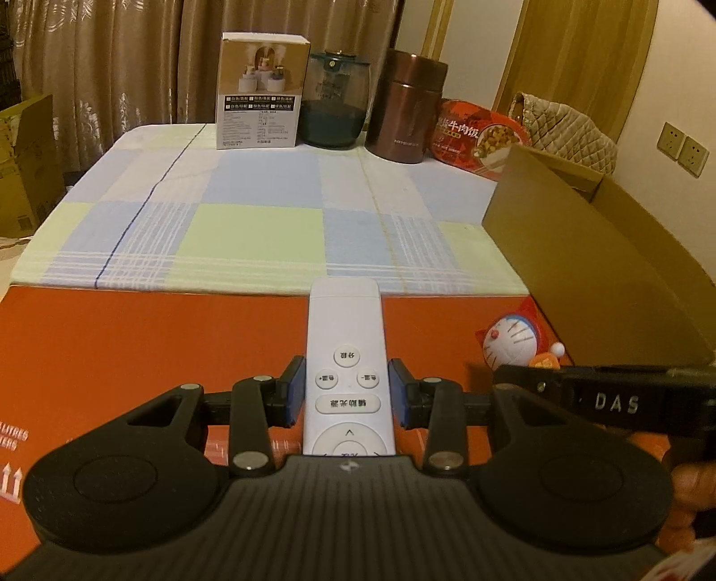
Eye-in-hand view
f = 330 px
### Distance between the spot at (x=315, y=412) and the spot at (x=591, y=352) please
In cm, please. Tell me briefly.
About 27.3 centimetres, straight-line.

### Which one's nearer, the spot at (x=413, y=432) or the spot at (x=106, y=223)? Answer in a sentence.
The spot at (x=413, y=432) is in front.

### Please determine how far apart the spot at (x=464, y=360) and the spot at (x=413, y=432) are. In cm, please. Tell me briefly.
Roughly 8.7 centimetres in a straight line.

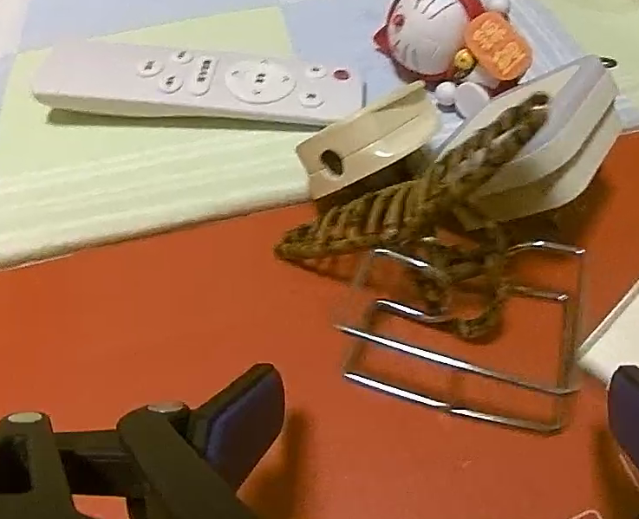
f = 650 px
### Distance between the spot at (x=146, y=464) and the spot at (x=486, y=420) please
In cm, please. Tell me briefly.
About 12.3 centimetres, straight-line.

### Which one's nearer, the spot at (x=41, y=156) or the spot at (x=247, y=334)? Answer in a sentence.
The spot at (x=247, y=334) is in front.

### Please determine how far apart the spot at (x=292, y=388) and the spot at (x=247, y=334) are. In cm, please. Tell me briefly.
Roughly 2.4 centimetres in a straight line.

